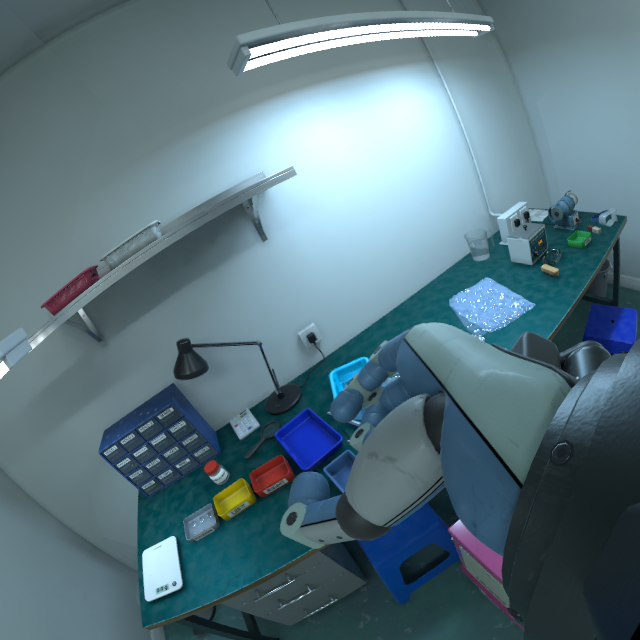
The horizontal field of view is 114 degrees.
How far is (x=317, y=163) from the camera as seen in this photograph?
1.216 metres

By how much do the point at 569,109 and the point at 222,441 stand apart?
111.64 inches

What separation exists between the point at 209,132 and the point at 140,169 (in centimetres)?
29.1

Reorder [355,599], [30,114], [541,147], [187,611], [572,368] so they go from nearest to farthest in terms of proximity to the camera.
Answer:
[572,368]
[187,611]
[30,114]
[355,599]
[541,147]

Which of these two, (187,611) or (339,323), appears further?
(339,323)

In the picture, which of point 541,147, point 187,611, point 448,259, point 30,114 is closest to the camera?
point 187,611

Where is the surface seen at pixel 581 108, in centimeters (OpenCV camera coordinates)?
(172.2, -139.3, 127.6)

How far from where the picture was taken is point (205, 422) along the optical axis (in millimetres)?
1238

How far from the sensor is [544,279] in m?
1.135

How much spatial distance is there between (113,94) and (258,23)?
2.188ft

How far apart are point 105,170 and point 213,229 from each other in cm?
48.7

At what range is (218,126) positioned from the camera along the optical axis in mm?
1019

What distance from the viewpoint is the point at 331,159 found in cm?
123.4

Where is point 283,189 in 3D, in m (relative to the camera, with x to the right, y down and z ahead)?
(-0.144, -0.515, 1.191)

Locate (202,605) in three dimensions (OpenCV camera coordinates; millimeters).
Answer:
(-323, 786, 592)

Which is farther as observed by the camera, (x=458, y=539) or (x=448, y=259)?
(x=448, y=259)

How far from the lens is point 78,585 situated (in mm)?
850

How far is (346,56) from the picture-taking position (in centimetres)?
111.8

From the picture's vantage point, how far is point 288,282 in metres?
1.300

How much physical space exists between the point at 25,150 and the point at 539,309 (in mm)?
2043

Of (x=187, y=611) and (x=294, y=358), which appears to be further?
(x=294, y=358)

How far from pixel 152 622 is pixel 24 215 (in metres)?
1.440

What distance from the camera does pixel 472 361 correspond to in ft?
0.236
